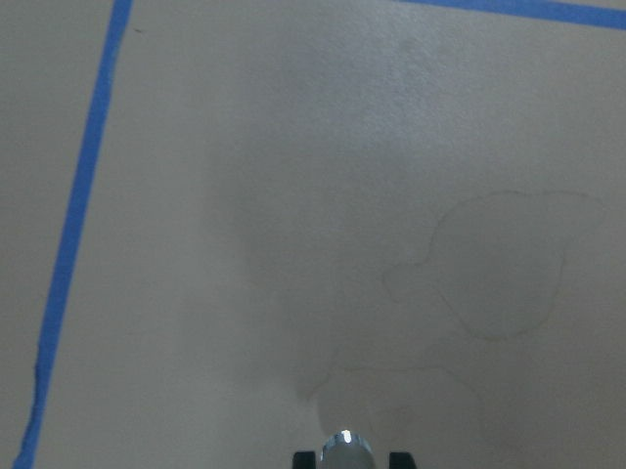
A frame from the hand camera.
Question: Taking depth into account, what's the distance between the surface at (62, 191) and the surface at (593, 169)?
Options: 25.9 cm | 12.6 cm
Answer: 25.9 cm

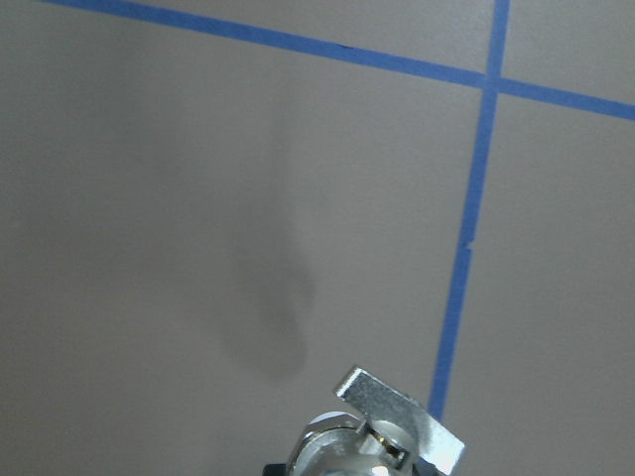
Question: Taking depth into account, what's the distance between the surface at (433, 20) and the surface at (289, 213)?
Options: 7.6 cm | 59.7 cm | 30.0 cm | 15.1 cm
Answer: 15.1 cm

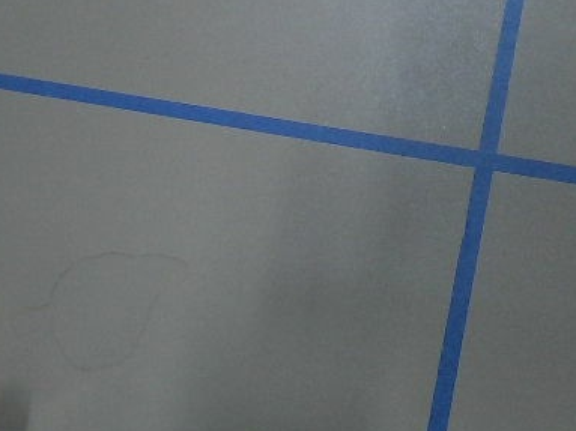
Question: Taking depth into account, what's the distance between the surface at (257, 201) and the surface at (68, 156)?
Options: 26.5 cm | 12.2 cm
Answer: 12.2 cm

